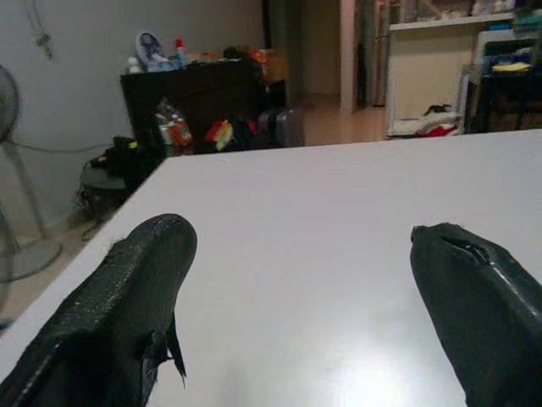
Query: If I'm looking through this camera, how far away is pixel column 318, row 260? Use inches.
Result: ~15 in
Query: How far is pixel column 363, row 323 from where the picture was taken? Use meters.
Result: ~0.28 m
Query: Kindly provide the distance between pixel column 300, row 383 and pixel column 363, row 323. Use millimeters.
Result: ~75 mm
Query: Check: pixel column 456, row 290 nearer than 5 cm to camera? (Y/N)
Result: N
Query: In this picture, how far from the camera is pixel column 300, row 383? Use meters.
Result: ~0.24 m
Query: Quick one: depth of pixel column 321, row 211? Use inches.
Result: ~18 in
